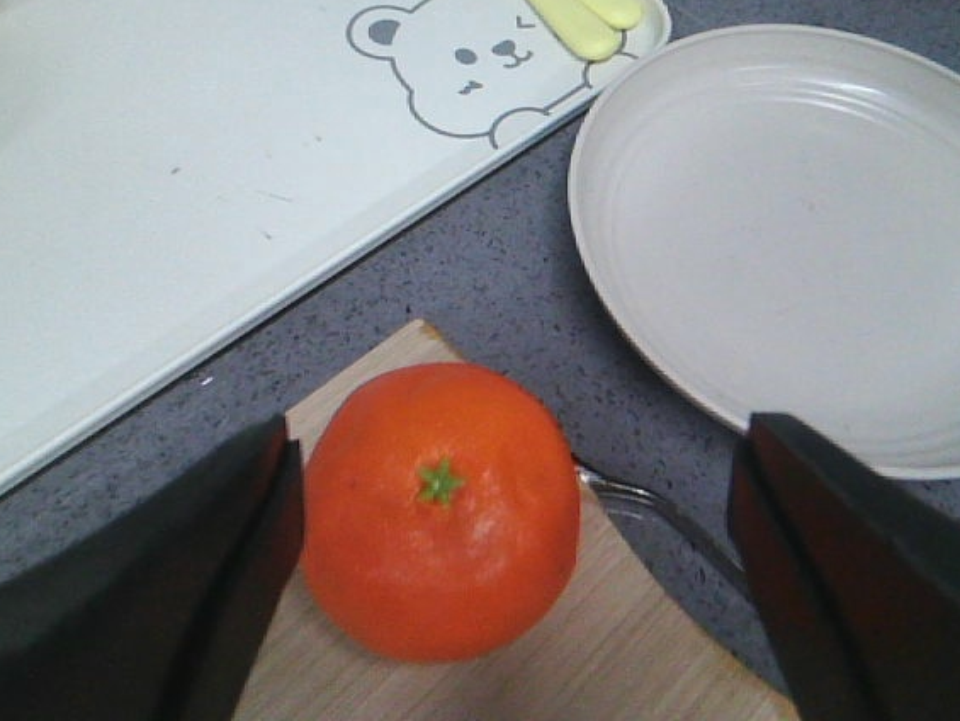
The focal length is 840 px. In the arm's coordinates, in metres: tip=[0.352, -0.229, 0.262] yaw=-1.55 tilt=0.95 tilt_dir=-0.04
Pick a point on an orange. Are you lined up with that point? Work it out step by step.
Orange: at (442, 499)
Going straight down, the gripper lands at: (464, 642)
Error right in the image ≈ -0.007 m
Error up in the image ≈ 0.027 m
Image right, in the arm's axes = (cos(yaw), sin(yaw)) = (cos(-1.55), sin(-1.55)) = (0.021, -1.000)
Image up, in the arm's axes = (-sin(yaw), cos(yaw)) = (1.000, 0.021)
Move = error right × image right + error up × image up = -0.007 × (0.021, -1.000) + 0.027 × (1.000, 0.021) = (0.027, 0.008) m
New position = tip + move = (0.352, -0.229) + (0.027, 0.008) = (0.379, -0.221) m
Distance to move = √(0.027² + 0.008²) = 0.028 m
Lined up (within 0.02 m)? 0.028 ≥ 0.02, so no
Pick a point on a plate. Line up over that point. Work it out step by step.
Plate: at (816, 220)
Going straight down, the gripper lands at: (464, 642)
Error right in the image ≈ 0.135 m
Error up in the image ≈ 0.168 m
Image right, in the arm's axes = (cos(yaw), sin(yaw)) = (cos(-1.55), sin(-1.55)) = (0.021, -1.000)
Image up, in the arm's axes = (-sin(yaw), cos(yaw)) = (1.000, 0.021)
Move = error right × image right + error up × image up = 0.135 × (0.021, -1.000) + 0.168 × (1.000, 0.021) = (0.171, -0.131) m
New position = tip + move = (0.352, -0.229) + (0.171, -0.131) = (0.523, -0.360) m
Distance to move = √(0.171² + (-0.131)²) = 0.215 m
Lined up before the move (within 0.02 m)? 0.215 ≥ 0.02, so no
